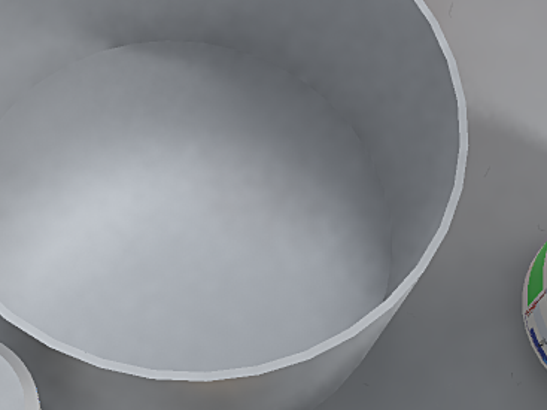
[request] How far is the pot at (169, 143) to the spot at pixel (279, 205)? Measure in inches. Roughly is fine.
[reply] 2
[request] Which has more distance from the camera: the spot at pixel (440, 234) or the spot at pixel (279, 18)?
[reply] spot at pixel (279, 18)
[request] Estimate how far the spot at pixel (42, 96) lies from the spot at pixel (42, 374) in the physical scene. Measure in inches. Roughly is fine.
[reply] 6
